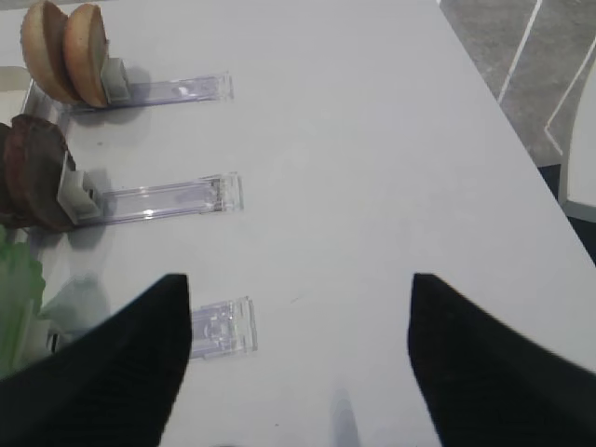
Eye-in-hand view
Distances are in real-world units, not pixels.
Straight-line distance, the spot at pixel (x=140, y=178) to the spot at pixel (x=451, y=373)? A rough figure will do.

38 centimetres

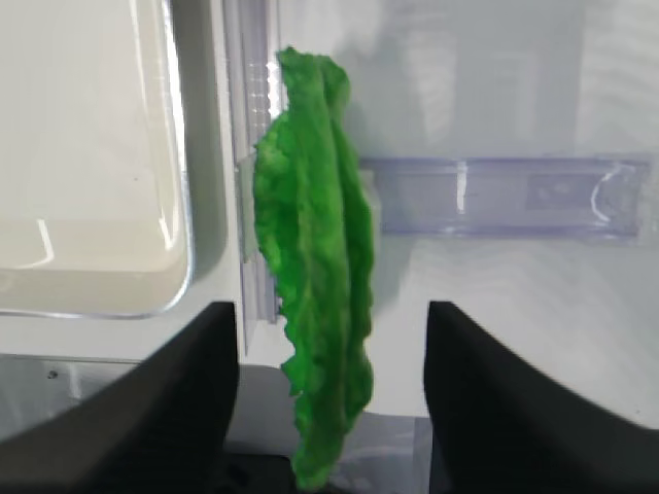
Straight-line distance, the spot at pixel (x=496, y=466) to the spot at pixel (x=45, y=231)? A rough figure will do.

22 centimetres

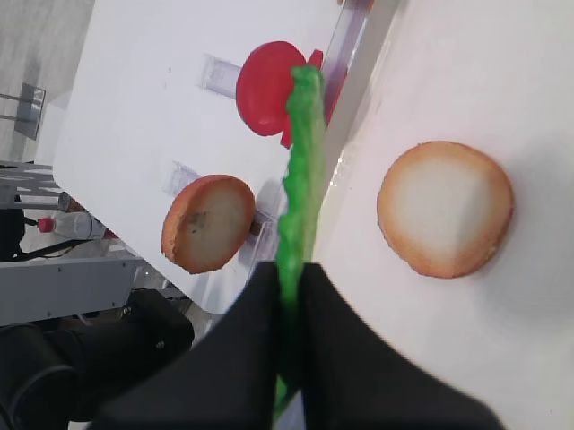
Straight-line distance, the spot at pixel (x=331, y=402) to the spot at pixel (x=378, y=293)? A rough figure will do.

31 centimetres

